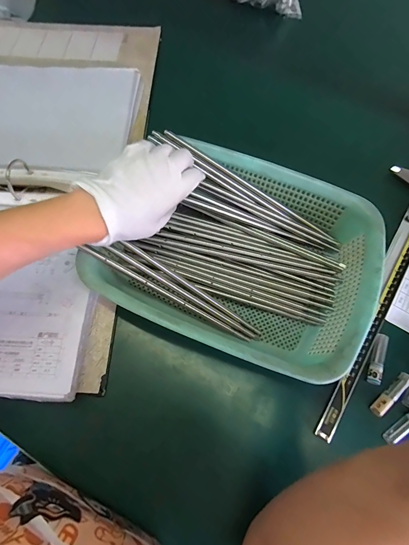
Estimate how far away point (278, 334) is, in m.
0.311
